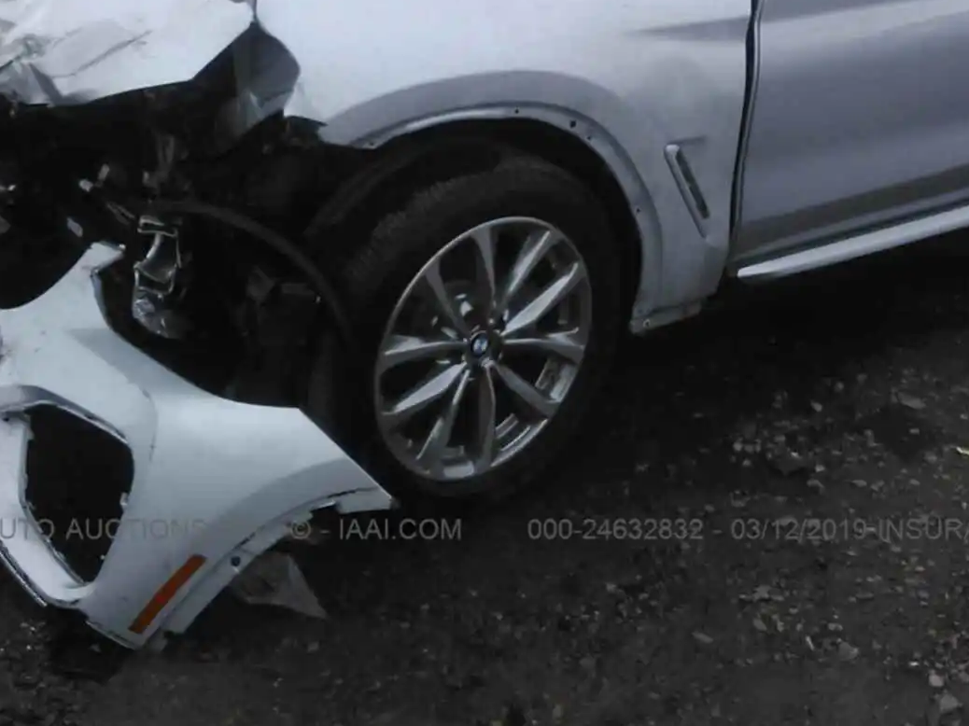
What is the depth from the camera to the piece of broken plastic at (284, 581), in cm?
287.1
